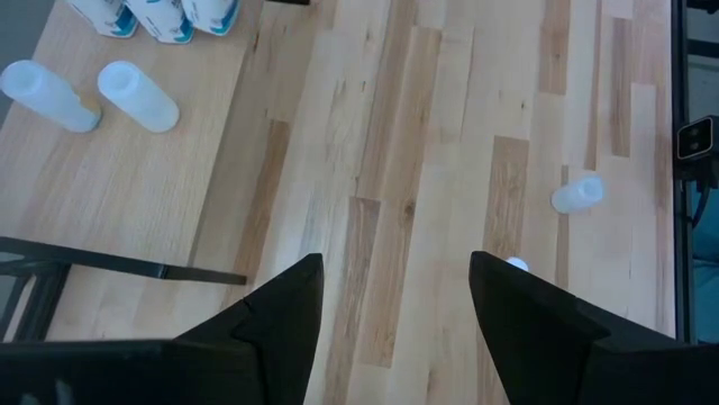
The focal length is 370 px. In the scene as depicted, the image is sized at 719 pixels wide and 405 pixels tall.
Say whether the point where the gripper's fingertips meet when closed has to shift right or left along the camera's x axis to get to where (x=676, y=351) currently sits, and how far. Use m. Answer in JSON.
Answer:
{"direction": "right", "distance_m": 0.028}

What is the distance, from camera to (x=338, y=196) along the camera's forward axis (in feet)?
1.508

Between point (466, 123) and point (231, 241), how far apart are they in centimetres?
33.8

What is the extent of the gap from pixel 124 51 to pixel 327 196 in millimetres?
255

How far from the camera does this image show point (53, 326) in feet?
1.392

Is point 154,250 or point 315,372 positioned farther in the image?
point 315,372

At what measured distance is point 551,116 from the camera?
48.5 cm

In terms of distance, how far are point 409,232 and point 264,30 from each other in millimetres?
351

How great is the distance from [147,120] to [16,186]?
131 millimetres

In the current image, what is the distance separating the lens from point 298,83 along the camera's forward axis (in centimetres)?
49.7

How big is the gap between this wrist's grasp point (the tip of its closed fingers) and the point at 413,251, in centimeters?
34.0

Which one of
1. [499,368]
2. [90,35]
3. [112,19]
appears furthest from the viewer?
[90,35]

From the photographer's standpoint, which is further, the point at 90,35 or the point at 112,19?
the point at 90,35

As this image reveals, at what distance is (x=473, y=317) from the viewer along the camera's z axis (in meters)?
0.426

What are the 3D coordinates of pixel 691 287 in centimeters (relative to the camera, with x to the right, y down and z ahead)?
(39.3, 9.7, 43.1)

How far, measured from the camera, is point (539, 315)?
0.232 feet

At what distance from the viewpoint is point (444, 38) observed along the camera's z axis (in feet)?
1.682

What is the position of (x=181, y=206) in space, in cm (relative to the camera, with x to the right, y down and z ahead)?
(-15.2, 0.0, 30.4)

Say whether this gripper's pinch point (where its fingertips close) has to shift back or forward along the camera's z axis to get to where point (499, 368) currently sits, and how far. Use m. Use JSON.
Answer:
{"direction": "back", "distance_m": 0.021}

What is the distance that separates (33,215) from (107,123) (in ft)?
0.318

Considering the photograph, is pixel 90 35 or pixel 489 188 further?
pixel 489 188

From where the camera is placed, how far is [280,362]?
2.69 inches

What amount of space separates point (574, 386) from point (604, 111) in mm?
538

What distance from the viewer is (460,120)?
19.03 inches

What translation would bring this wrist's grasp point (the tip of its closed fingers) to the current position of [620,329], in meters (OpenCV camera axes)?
(0.034, 0.002, -0.048)

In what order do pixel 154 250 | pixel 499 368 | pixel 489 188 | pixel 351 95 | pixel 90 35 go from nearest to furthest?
1. pixel 499 368
2. pixel 154 250
3. pixel 90 35
4. pixel 489 188
5. pixel 351 95

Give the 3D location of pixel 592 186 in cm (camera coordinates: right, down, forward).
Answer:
(25.3, -2.2, 39.8)
